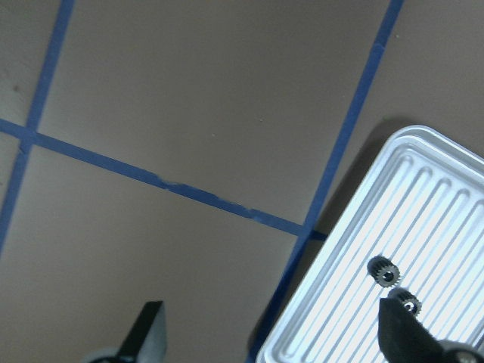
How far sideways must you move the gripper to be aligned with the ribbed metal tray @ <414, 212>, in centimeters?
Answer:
Seen from the wrist camera, the ribbed metal tray @ <414, 212> is offset from the fingertips by 13.3 centimeters to the right.
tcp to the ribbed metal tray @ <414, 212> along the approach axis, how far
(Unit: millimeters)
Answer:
Measured along the approach axis, the fingertips are short of the ribbed metal tray @ <414, 212> by 143 millimeters.
